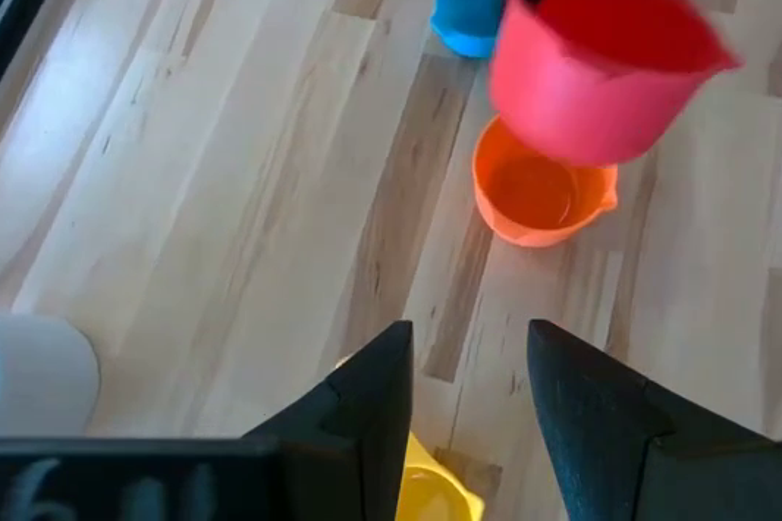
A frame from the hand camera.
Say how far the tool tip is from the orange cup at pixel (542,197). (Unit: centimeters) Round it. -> around 24 centimeters
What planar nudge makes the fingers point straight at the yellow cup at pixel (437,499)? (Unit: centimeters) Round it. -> left by 1 centimeter and down by 18 centimeters
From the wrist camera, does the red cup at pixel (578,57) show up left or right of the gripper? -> right
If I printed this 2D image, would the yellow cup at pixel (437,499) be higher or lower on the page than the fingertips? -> lower
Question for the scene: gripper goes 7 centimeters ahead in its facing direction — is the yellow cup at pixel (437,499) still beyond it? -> yep
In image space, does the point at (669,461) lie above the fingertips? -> nope
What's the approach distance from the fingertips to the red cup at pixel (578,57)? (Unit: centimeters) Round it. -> around 6 centimeters
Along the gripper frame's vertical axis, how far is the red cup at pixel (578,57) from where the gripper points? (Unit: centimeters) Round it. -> up by 6 centimeters
